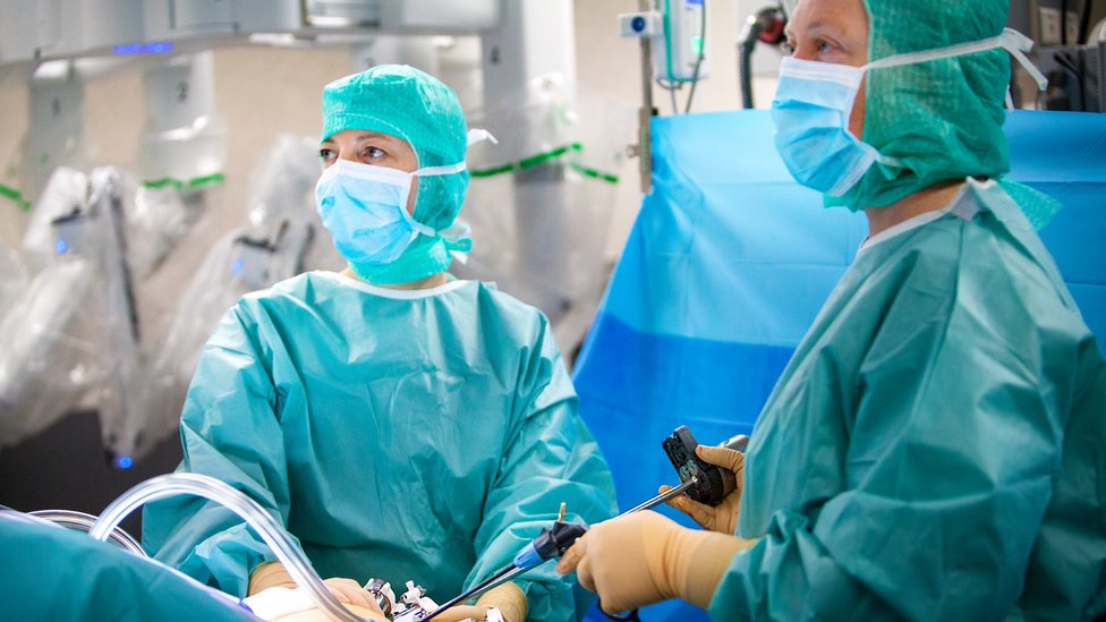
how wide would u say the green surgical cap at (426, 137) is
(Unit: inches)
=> 8.3 inches
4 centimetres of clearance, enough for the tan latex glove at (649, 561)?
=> no
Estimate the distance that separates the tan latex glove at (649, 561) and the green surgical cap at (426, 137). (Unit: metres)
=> 0.824 metres
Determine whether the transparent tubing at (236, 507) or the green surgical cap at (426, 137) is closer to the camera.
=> the transparent tubing
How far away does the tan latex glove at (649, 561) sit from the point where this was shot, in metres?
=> 1.791 metres
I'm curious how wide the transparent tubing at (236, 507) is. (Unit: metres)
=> 0.022 metres
